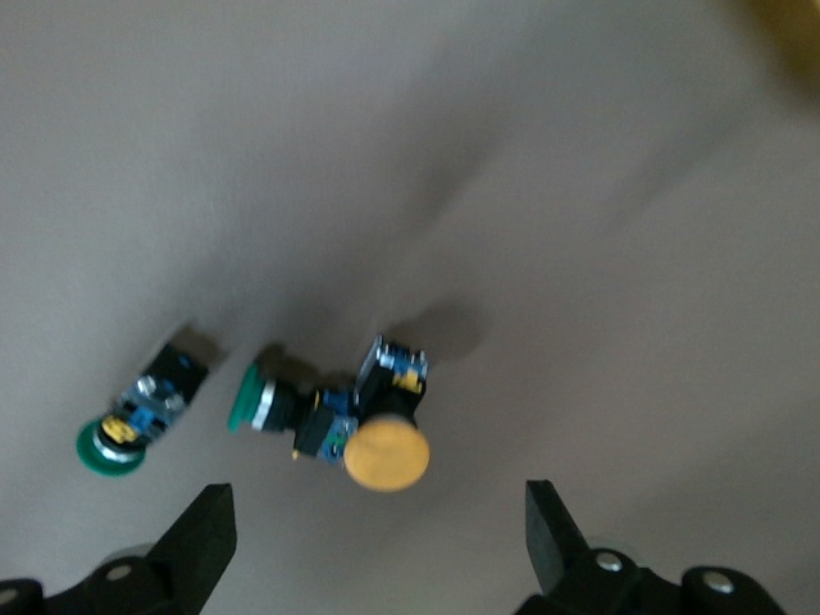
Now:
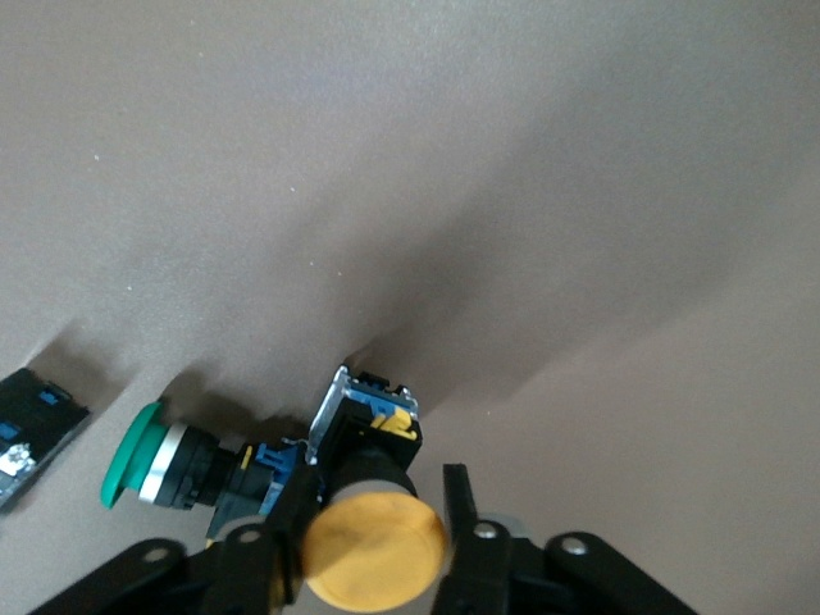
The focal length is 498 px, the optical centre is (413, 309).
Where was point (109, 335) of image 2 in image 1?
[219, 320]
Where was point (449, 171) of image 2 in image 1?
[449, 206]
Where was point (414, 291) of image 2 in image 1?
[427, 286]
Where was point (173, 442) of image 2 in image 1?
[270, 391]
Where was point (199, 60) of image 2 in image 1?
[274, 141]
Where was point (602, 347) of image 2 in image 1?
[563, 320]
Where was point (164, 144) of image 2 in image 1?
[252, 196]
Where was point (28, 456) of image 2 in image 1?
[182, 400]
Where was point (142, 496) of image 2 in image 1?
[254, 425]
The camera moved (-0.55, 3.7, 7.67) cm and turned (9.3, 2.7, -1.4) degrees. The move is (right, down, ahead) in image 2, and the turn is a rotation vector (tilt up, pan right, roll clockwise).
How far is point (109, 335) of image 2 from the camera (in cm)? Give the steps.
In image 1: (219, 320)
Lens distortion: small
Without the rotation = (219, 320) rotated by (-9.3, -2.7, 1.4) degrees = (187, 398)
Parallax in x = 187 − 109 = 78 px
Pixels from centre = 187 − 413 = -226 px
Depth = (focal length × move right − pixels from centre × move ahead) / parallax = (498 × (-0.55) − (-226) × 7.67) / 78 = (-273.9 − (-1733.42)) / 78 = 1459.52 / 78 = 18.7 cm
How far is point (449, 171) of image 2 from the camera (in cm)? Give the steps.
In image 1: (449, 206)
Lens distortion: small
Without the rotation = (449, 206) rotated by (-9.3, -2.7, 1.4) degrees = (426, 289)
Parallax in y = 289 − 171 = 118 px
Pixels from centre = 289 − 309 = -20 px
Depth = (focal length × move down − pixels from centre × move ahead) / parallax = (498 × 3.7 − (-20) × 7.67) / 118 = (1842.6 − (-153.4)) / 118 = 1996 / 118 = 16.9 cm
